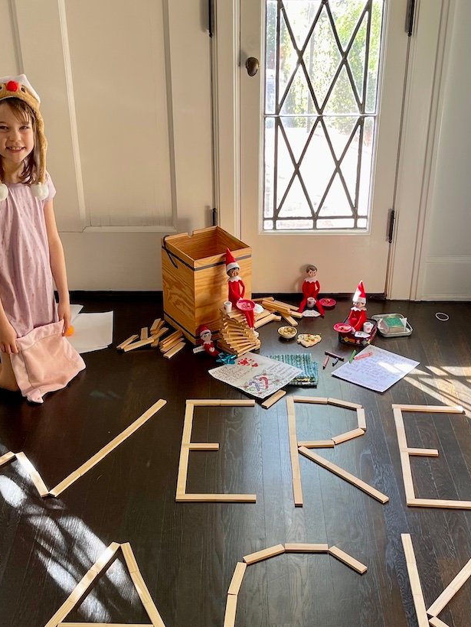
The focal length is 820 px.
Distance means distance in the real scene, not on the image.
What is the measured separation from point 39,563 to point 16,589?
11 cm

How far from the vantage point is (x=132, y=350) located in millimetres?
3332

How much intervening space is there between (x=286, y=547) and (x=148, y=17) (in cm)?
217

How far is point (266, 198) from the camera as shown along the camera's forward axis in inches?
142

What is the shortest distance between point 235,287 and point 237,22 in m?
1.03

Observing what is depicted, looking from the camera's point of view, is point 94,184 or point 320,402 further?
point 94,184

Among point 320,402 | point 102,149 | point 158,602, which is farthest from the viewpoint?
point 102,149

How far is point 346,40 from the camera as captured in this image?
11.0ft

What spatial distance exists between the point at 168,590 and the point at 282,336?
149cm

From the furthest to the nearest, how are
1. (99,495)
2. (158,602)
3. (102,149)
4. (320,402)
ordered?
(102,149), (320,402), (99,495), (158,602)

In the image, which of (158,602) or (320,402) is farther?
(320,402)

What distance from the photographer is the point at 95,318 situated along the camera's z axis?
3.57 m

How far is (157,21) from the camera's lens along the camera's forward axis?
11.0 ft

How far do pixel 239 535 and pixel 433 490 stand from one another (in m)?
0.64

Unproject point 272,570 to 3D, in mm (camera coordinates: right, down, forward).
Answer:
(100, 701, 2190)

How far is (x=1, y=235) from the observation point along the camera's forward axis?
292 cm

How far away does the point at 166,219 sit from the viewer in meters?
3.66

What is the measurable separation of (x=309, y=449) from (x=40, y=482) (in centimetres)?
87

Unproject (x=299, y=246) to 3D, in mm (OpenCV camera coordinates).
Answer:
(284, -293, 3678)

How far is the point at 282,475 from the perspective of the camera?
257cm

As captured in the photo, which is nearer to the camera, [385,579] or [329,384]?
[385,579]

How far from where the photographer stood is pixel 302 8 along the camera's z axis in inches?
130

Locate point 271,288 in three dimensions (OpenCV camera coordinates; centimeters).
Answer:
(17, -11, 378)
